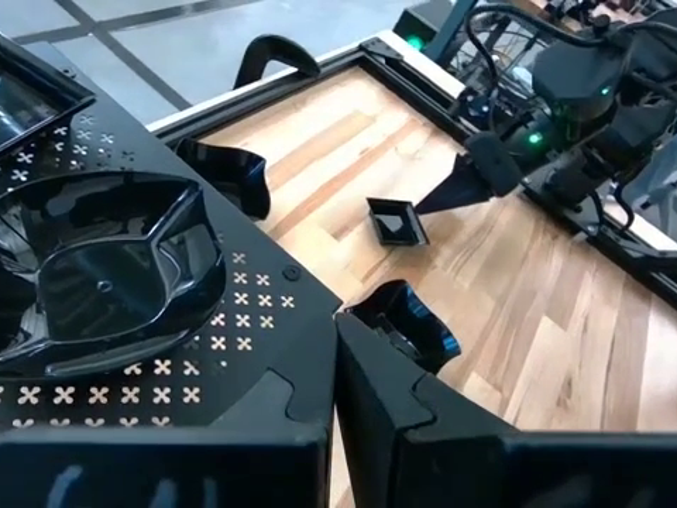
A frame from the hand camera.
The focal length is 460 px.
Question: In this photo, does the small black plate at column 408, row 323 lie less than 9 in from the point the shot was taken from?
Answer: no

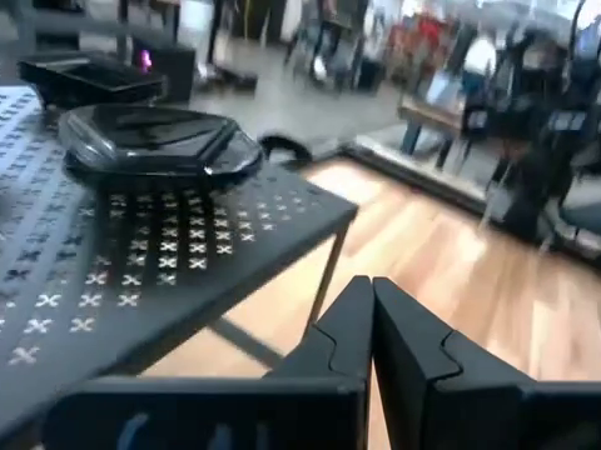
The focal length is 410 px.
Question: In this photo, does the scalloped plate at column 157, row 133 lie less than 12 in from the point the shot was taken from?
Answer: yes

